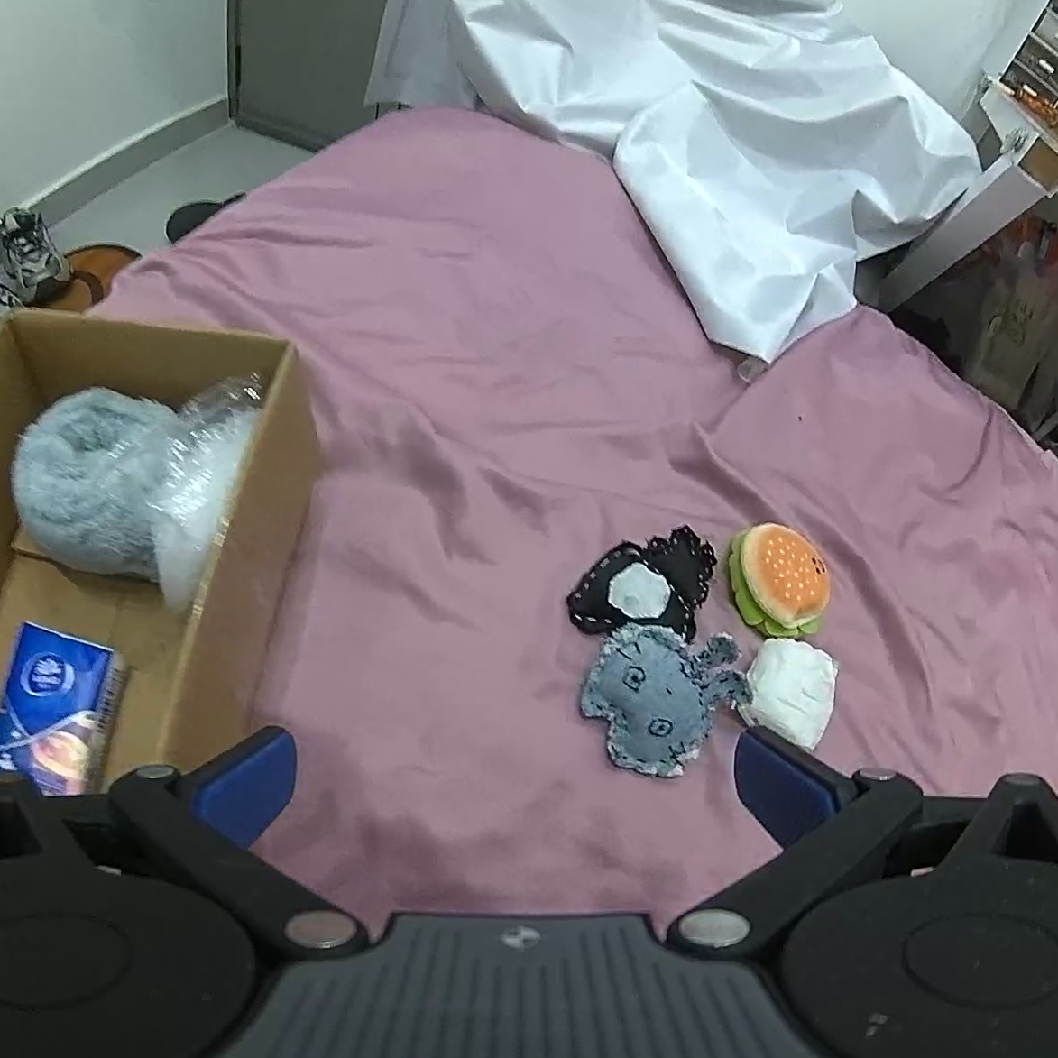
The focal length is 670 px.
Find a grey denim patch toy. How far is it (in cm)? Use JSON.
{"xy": [657, 688], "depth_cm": 26.5}
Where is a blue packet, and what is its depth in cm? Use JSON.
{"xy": [61, 685], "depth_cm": 21.8}
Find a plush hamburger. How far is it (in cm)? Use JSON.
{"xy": [777, 570], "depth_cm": 30.2}
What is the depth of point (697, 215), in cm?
45.0
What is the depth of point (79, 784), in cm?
21.1
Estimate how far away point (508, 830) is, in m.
0.252
